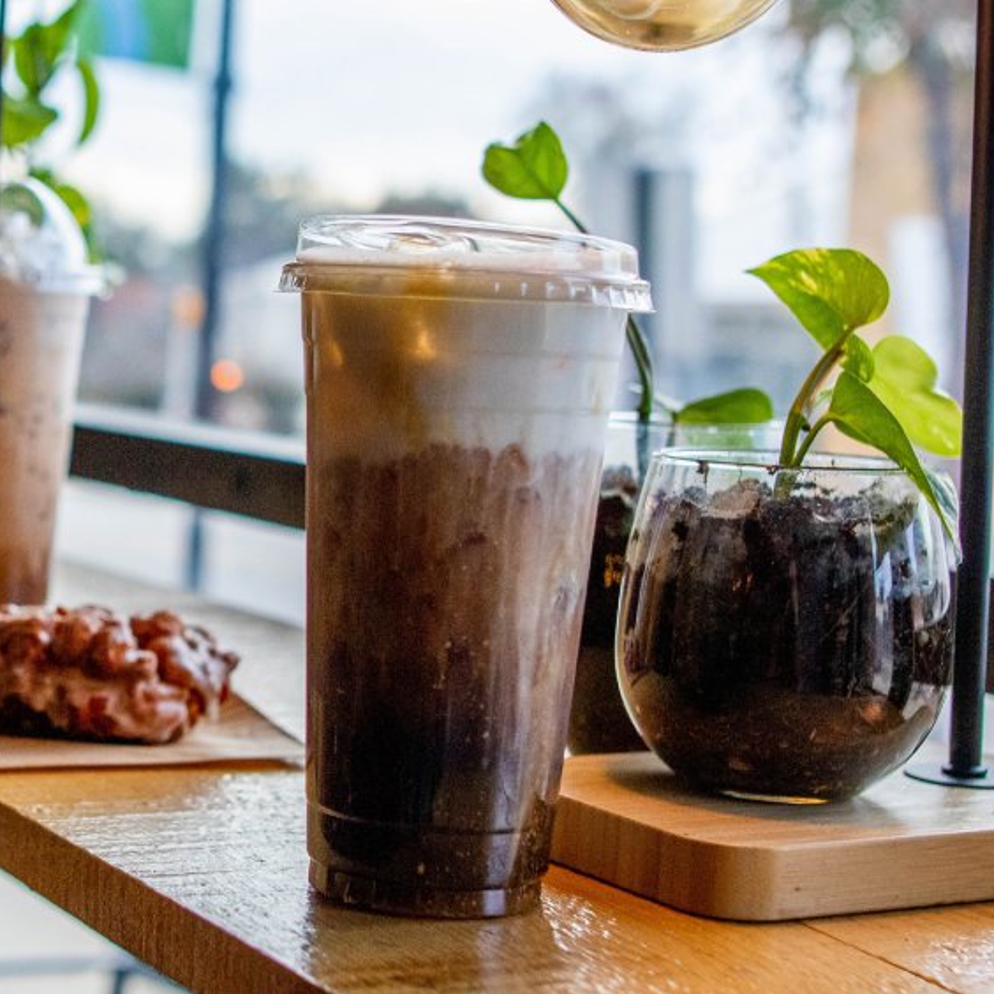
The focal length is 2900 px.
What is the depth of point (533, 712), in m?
0.88
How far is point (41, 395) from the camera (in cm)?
130.1
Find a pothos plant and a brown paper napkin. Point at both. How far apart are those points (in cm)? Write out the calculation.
Pothos plant: at (550, 187), depth ≈ 99.6 cm
Brown paper napkin: at (2, 751), depth ≈ 108.8 cm
Offset across the image ≈ 28.1 cm
Depth offset = 108.8 - 99.6 = 9.2 cm
Total distance = √(offset across the image² + depth offset²) = √(28.1² + 9.2²) = 29.6 cm
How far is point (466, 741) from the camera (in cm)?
86.9
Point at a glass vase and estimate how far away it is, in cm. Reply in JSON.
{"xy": [785, 621], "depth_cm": 92.7}
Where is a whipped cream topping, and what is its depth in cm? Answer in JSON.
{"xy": [2, 242], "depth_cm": 128.8}
